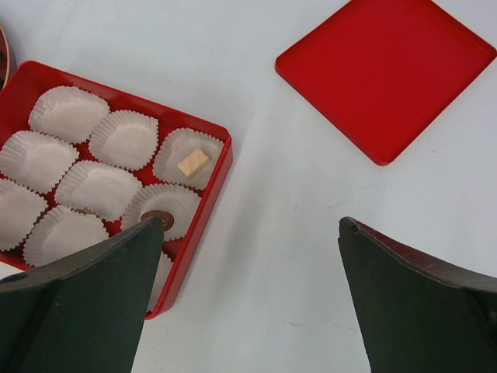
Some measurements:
The red square lid, compared to the red box located at (208,203), appears on the right side in the image.
Measured against the red square lid, the tan cube located at (192,162) falls to the left in the image.
the on-screen vertical direction for getting the red box located at (208,203) to the red square lid is up
Vertical direction in the photo, the red square lid to the tan cube located at (192,162): down.
